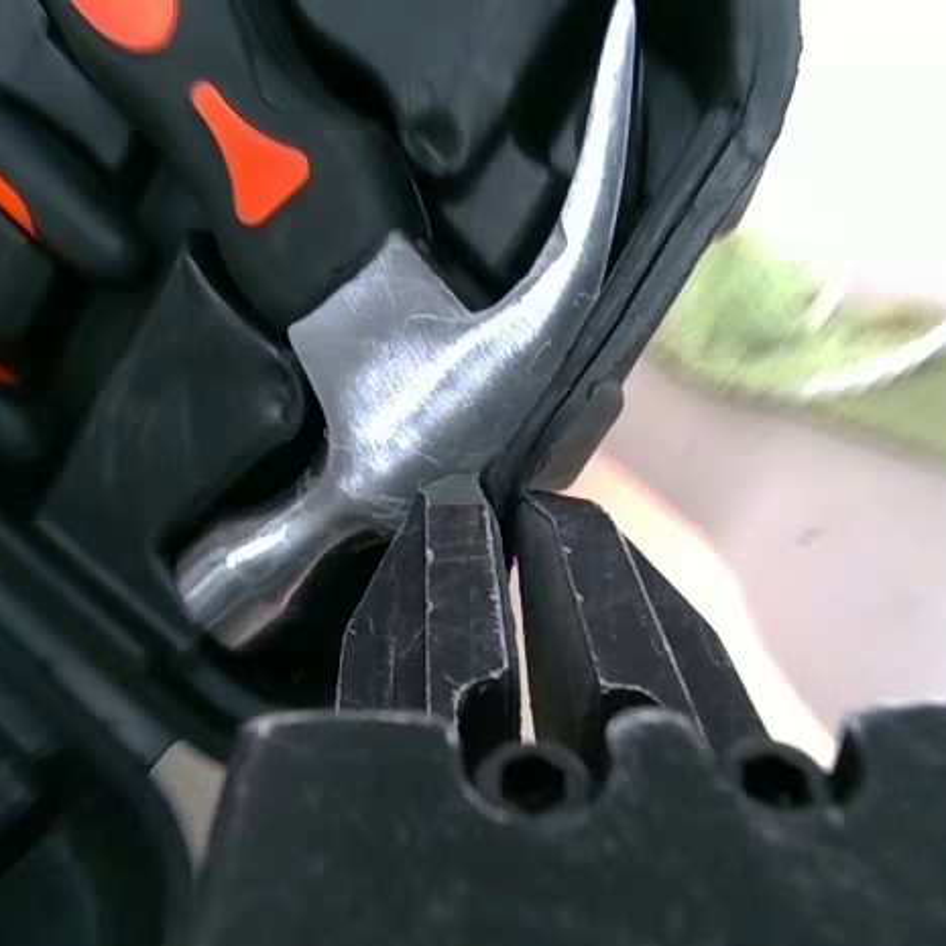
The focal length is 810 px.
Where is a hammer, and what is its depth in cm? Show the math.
Position in the image: (414, 385)
Edges: (367, 265), (524, 422)
Span in pixels = √((524 − 367)² + (422 − 265)²) = 222 px
Actual span ≈ 3.5 cm
Distance = focal length × actual span ÷ span in pixels = 810 × 3.5 ÷ 222 = 12.8 cm
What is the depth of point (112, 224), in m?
0.14
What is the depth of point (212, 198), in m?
0.13
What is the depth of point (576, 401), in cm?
11.7
